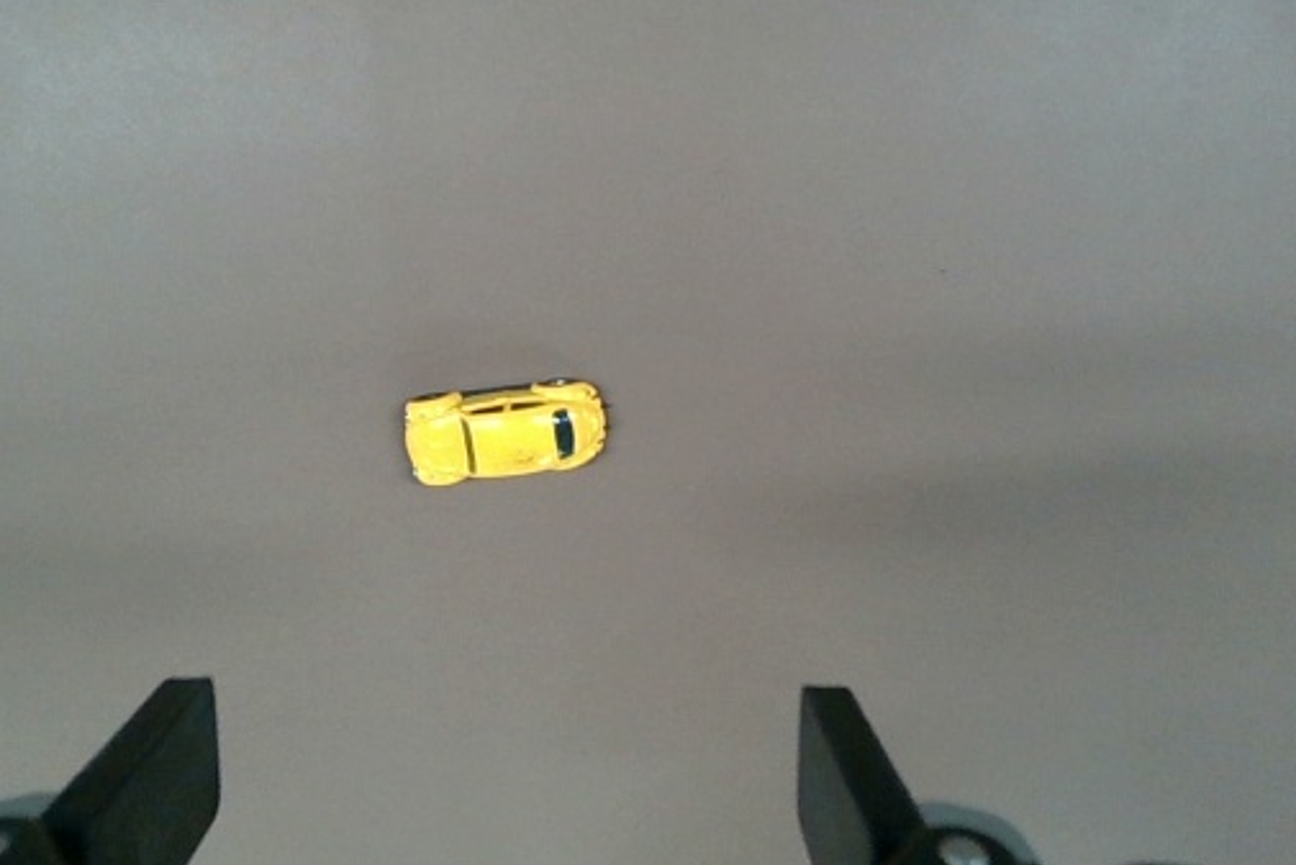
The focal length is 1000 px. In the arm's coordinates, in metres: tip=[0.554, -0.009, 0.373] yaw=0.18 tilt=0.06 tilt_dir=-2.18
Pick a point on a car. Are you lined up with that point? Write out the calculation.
Car: pixel (501, 437)
Where the gripper would land: (581, 348)
Error right in the image: about -0.040 m
Error up in the image: about -0.041 m
Image right, in the arm's axes = (cos(yaw), sin(yaw)) = (cos(0.18), sin(0.18)) = (0.984, 0.179)
Image up, in the arm's axes = (-sin(yaw), cos(yaw)) = (-0.179, 0.984)
Move = error right * image right + error up * image up = -0.040 * (0.984, 0.179) + (-0.041) * (-0.179, 0.984) = (-0.032, -0.048) m
Goal = tip + move = (0.554, -0.009) + (-0.032, -0.048) = (0.522, -0.057) m
Distance to move = sqrt((-0.032)^2 + (-0.048)^2) = 0.058 m
Lined up (within 0.02 m)? 0.058 >= 0.02, so no
